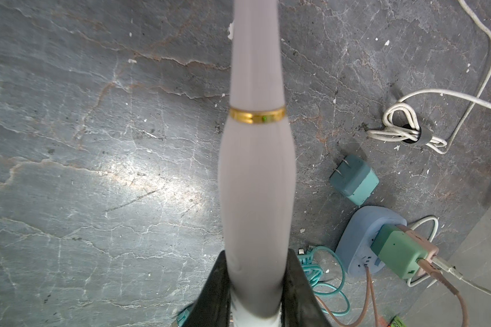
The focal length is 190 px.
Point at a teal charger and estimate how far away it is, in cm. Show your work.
Pixel: (355, 181)
Endpoints: (338, 166), (371, 192)
Size in pixels = √((371 − 338)² + (192 − 166)²) = 42 px
Real size ≈ 5.0 cm
Distance from the camera = focal length × real size / size in pixels = 190 × 5.0 / 42 = 22.6 cm
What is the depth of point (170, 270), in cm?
19.1
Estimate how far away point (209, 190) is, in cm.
17.7
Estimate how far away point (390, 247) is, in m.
0.243
